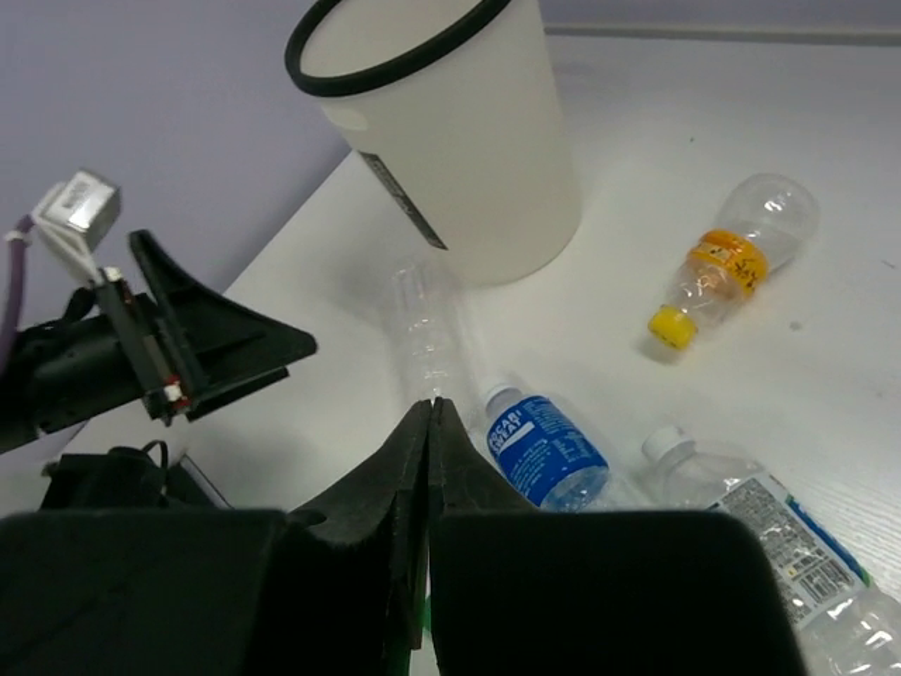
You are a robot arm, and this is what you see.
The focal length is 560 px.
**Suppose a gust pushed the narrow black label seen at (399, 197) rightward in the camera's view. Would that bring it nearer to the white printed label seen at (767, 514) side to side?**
yes

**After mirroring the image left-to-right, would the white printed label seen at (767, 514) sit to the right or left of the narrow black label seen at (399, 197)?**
left

